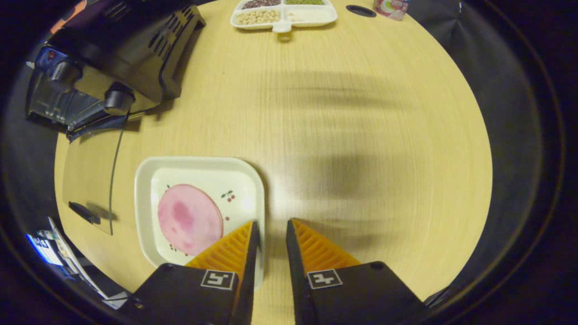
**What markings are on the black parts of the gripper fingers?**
Each one has a square black-and-white marker on it.

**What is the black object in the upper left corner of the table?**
A toaster oven

**What distance separates pixel 334,115 from the camera in centimetres? Just the number.**
14.8

**So how far is pixel 369,48 from the ham slice at pixel 189,219 in centimetres? Just the number.**
28.8

**what depth is the ham slice at pixel 189,219 at
In centimetres, please. Just the number.**
14.0

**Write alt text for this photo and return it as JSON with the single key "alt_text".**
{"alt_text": "Wide-angle view of a light wooden table with a pink round slice on a white tray, a black appliance and a divided dish, with two gripper fingers in front."}

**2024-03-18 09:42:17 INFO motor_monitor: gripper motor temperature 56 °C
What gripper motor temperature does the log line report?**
56 °C

**What's the z-distance of pixel 341,185 from the camera in centimetres? Just the number.**
14.0

